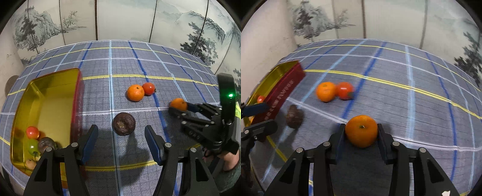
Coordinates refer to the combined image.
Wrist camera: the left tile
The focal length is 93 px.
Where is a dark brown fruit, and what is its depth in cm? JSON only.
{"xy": [124, 124], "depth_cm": 14.7}
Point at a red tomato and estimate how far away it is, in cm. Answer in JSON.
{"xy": [148, 88], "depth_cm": 19.9}
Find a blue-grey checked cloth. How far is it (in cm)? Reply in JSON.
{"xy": [113, 60], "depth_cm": 30.1}
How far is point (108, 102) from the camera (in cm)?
19.9
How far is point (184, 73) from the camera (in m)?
0.30
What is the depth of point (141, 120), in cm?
17.8
